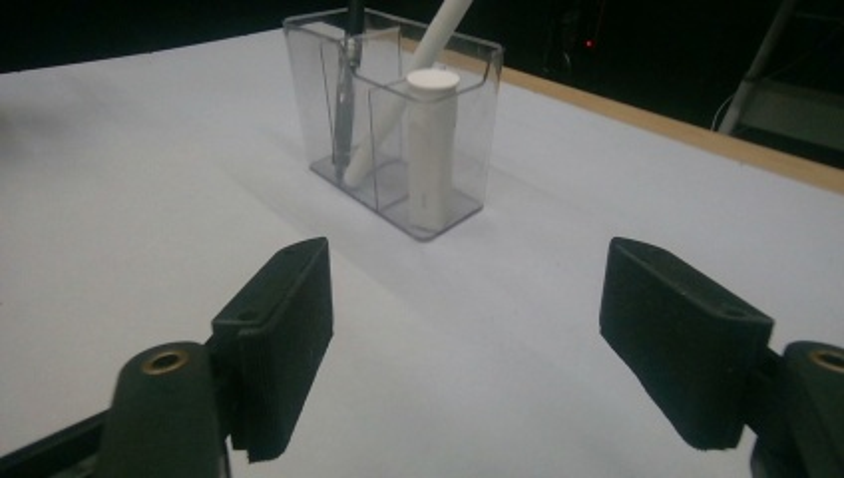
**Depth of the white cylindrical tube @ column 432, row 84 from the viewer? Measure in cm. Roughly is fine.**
23 centimeters

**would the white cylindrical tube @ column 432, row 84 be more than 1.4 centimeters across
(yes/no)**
yes

